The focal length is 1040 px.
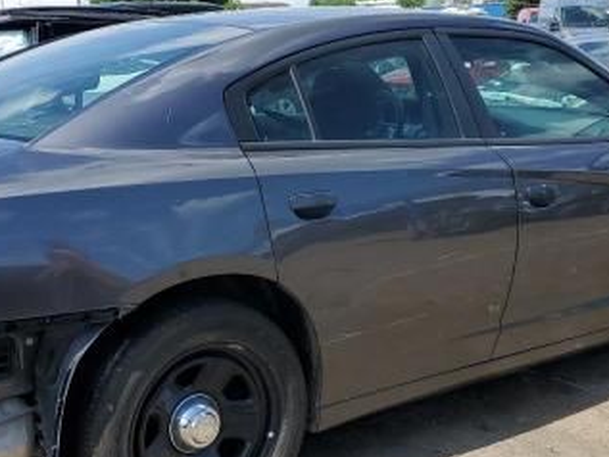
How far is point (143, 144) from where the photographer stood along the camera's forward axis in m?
3.13

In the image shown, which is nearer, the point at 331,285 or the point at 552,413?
the point at 331,285

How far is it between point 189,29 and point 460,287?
1349 millimetres

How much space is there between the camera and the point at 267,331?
325 cm

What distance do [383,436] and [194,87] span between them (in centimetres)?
169

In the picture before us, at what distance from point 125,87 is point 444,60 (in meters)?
1.24

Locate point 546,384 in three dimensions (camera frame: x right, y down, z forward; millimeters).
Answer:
(1094, 710, 4740)

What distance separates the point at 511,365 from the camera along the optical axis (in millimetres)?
4058

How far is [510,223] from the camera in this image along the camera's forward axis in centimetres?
384

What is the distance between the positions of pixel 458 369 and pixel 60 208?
1.71m

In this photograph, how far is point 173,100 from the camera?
10.7 feet

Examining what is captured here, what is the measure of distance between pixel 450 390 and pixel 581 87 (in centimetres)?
139

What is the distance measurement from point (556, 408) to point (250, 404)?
1.71 m

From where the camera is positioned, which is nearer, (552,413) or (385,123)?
(385,123)

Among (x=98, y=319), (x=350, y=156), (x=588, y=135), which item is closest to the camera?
(x=98, y=319)

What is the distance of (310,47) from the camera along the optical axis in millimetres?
3561

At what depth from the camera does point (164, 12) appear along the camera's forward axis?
9.50 meters

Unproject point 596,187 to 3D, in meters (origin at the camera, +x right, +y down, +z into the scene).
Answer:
(1.15, -0.16, 4.18)

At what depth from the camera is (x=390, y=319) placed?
3549mm

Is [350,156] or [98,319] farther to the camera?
[350,156]

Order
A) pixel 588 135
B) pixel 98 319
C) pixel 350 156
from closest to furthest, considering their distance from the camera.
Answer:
pixel 98 319, pixel 350 156, pixel 588 135

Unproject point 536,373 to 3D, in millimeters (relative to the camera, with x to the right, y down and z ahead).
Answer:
(1084, 679, 4890)

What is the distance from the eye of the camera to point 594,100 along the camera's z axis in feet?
14.7
